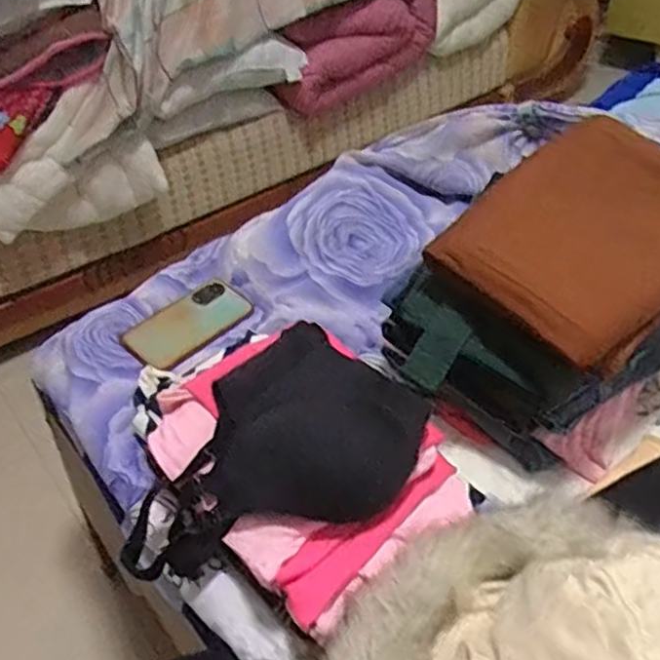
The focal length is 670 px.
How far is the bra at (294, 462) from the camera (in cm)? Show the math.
Endpoints: (307, 322), (154, 579)
True size ~ 25.7 cm
Apparent size = sqrt((307 - 154)**2 + (579 - 322)**2) = 299 px
Depth = focal length * true size / apparent size = 670 * 25.7 / 299 = 57.6 cm
